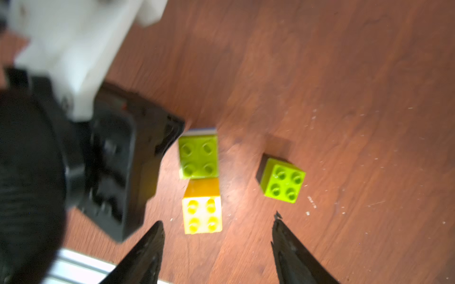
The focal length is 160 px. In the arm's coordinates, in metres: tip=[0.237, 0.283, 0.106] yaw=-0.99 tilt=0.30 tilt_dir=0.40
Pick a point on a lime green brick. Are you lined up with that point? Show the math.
Lime green brick: at (198, 148)
Spot straight below the gripper: (221, 199)
Gap right in the image ≈ -0.019 m
Gap up in the image ≈ 0.039 m
Image right, in the arm's axes = (cos(yaw), sin(yaw)) = (cos(-0.99), sin(-0.99)) = (0.549, -0.836)
Image up, in the arm's axes = (-sin(yaw), cos(yaw)) = (0.836, 0.549)
Move = gap right × image right + gap up × image up = -0.019 × (0.549, -0.836) + 0.039 × (0.836, 0.549) = (0.022, 0.037) m
Goal = tip + move = (0.237, 0.283) + (0.022, 0.037) = (0.259, 0.320) m
Length of the move = √(0.022² + 0.037²) = 0.043 m
Lined up (within 0.02 m)? 0.043 ≥ 0.02, so no
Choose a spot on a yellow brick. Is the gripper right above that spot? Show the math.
Yellow brick: at (201, 201)
Spot straight below the gripper: (221, 199)
Gap right in the image ≈ -0.016 m
Gap up in the image ≈ -0.001 m
Image right, in the arm's axes = (cos(yaw), sin(yaw)) = (cos(-0.99), sin(-0.99)) = (0.549, -0.836)
Image up, in the arm's axes = (-sin(yaw), cos(yaw)) = (0.836, 0.549)
Move = gap right × image right + gap up × image up = -0.016 × (0.549, -0.836) + (-0.001) × (0.836, 0.549) = (-0.010, 0.013) m
Goal = tip + move = (0.237, 0.283) + (-0.010, 0.013) = (0.227, 0.296) m
Length of the move = √((-0.010)² + 0.013²) = 0.016 m
Lined up (within 0.02 m)? 0.016 < 0.02, so yes
